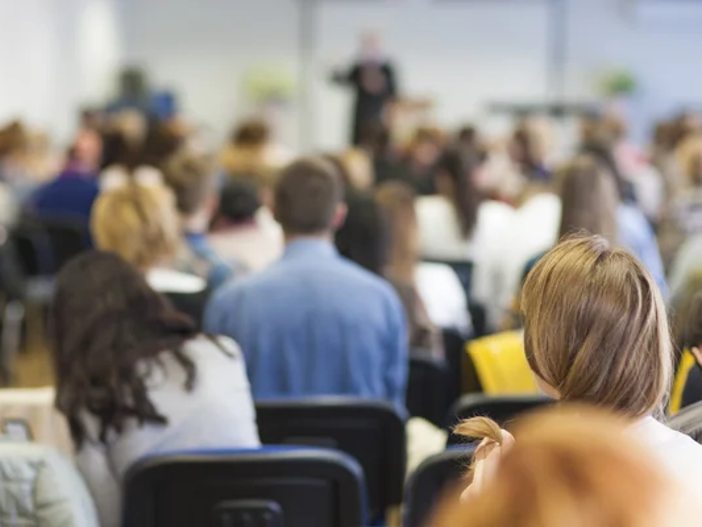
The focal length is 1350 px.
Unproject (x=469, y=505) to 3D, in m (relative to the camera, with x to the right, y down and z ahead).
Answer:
(0.08, 0.16, 0.89)

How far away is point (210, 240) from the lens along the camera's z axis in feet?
17.6

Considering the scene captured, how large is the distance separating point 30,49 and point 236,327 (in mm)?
9467

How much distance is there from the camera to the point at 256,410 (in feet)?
10.0

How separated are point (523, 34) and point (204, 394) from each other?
15.2 metres

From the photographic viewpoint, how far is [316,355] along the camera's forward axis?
3.71m

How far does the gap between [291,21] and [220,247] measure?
1253 cm

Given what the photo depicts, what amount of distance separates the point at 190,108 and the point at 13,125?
8.32m

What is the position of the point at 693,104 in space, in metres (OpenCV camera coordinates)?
(4.42, -2.05, 17.44)

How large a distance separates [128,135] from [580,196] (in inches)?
194

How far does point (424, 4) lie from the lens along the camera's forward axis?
17328 millimetres

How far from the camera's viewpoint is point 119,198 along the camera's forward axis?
168 inches

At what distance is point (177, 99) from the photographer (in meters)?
17.3

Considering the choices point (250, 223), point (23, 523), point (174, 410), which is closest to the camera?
point (23, 523)

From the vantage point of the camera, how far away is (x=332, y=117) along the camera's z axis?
17484 mm

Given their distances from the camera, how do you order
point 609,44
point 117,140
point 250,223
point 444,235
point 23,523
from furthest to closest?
1. point 609,44
2. point 117,140
3. point 444,235
4. point 250,223
5. point 23,523

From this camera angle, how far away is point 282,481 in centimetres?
254

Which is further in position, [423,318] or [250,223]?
[250,223]

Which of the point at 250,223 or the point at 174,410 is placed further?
the point at 250,223

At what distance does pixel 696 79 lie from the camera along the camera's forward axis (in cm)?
1756

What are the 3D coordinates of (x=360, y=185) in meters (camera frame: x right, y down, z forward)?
(0.05, -0.39, 6.71)

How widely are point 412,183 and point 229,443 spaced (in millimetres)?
6486

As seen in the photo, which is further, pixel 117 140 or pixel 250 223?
pixel 117 140
